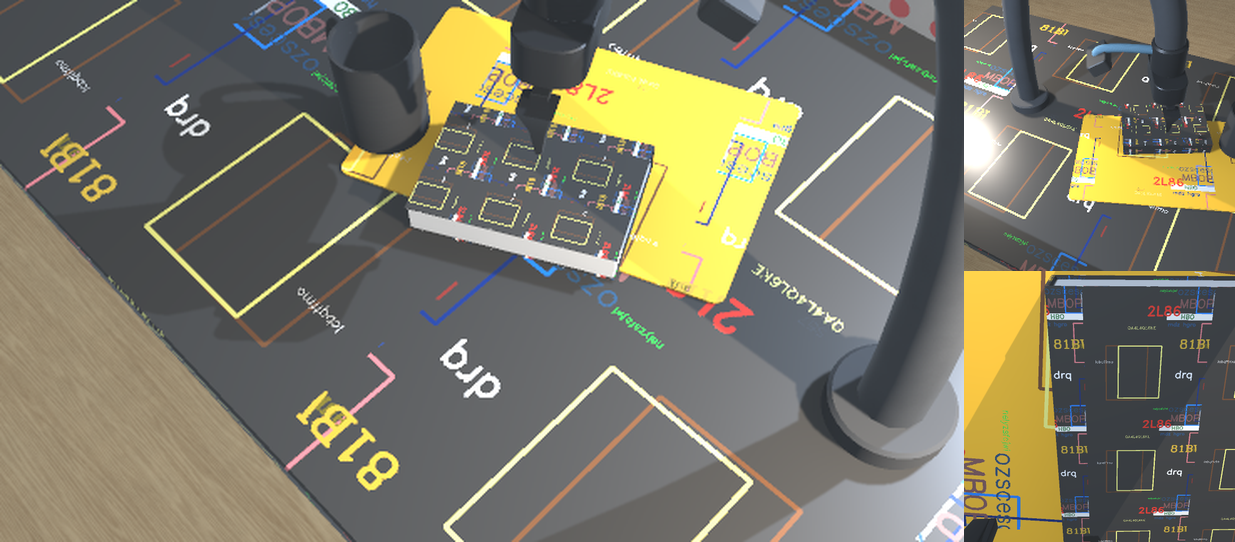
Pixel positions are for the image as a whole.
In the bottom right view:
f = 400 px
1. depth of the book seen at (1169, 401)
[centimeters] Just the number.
20
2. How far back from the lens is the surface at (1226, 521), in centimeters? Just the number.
24
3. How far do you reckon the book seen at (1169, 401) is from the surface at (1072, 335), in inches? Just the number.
2
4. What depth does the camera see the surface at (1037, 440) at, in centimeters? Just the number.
25
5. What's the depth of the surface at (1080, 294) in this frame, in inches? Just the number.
7
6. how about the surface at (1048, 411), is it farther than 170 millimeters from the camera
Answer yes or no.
yes
